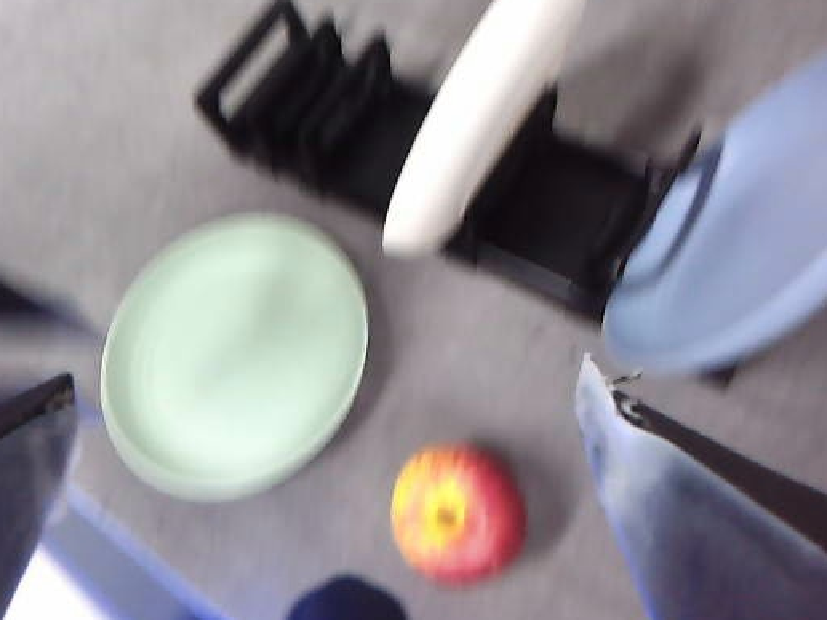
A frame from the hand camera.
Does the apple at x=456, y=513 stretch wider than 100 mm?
no
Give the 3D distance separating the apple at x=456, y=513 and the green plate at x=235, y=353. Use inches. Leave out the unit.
8.1
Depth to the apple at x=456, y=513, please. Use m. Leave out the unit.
0.374
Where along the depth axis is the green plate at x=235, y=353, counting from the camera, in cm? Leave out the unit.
51.8
